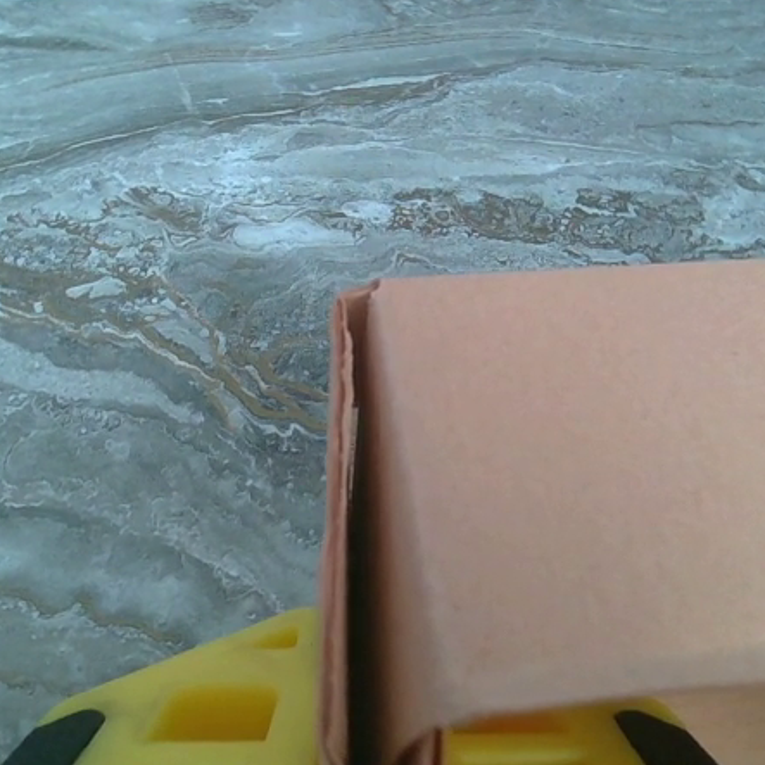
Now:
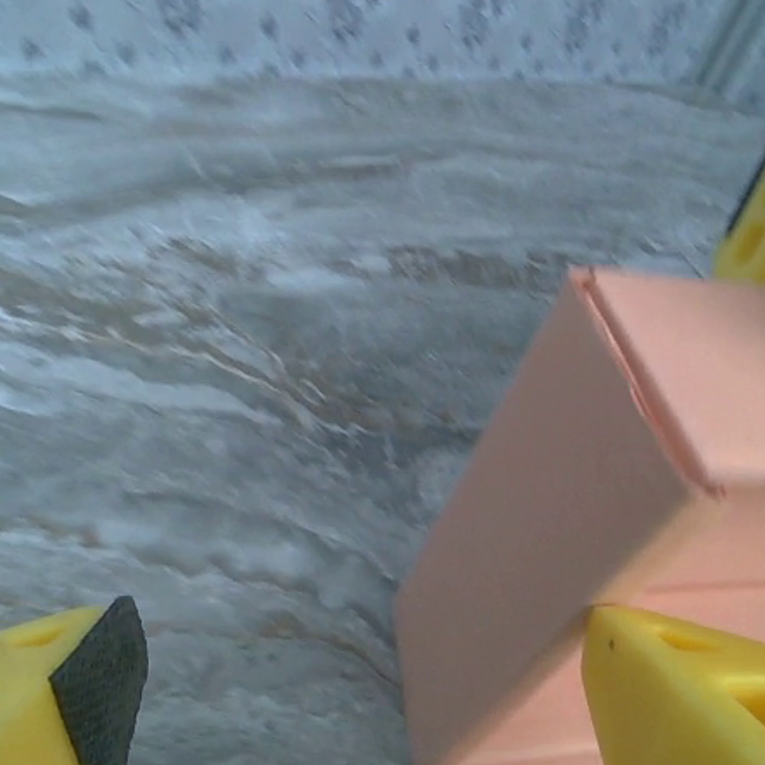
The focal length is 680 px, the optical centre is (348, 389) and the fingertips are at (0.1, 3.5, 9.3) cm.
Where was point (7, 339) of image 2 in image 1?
out of view
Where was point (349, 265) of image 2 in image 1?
[341, 216]
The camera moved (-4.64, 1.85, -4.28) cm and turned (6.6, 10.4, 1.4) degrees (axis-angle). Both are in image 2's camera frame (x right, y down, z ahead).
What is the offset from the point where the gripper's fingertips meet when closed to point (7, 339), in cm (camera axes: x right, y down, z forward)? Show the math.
Match in image 1: out of view, so can't triangulate
Depth ≈ 20.5 cm
Right of the camera = (x - centre x) × depth / focal length = (7 - 348) × 20.5 / 680 = -10.3 cm
Down from the camera = (y - centre y) × depth / focal length = (339 - 389) × 20.5 / 680 = -1.5 cm
Offset = (right, down, depth) - fingertips = (-10.3, -1.5, 20.5) - (0.1, 3.5, 9.3) = (-10.4, -5.0, 11.2) cm
Is that point where the fingertips would close? no
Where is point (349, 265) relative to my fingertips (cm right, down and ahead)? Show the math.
Match in image 1: (341, 216)
Lens distortion: small
Corrected for the turn = (341, 216) rotated by (-6.6, -10.4, -1.4) degrees = (214, 297)
Shift in x = 214 - 349 = -135 px
Pixels from centre = 214 - 348 = -134 px
Depth = (focal length × move right - pixels from centre × move ahead) / shift = (680 × (-4.64) - (-134) × (-4.28)) / (-135) = (-3155.2 - 573.52) / (-135) = -3728.72 / (-135) = 27.6 cm
Right of the camera = (x - centre x) × depth / focal length = (349 - 348) × 27.6 / 680 = 0.0 cm
Down from the camera = (y - centre y) × depth / focal length = (265 - 389) × 27.6 / 680 = -5.0 cm
Offset = (right, down, depth) - fingertips = (0.0, -5.0, 27.6) - (0.1, 3.5, 9.3) = (-0.1, -8.5, 18.3) cm
Is that point where the fingertips would close? no
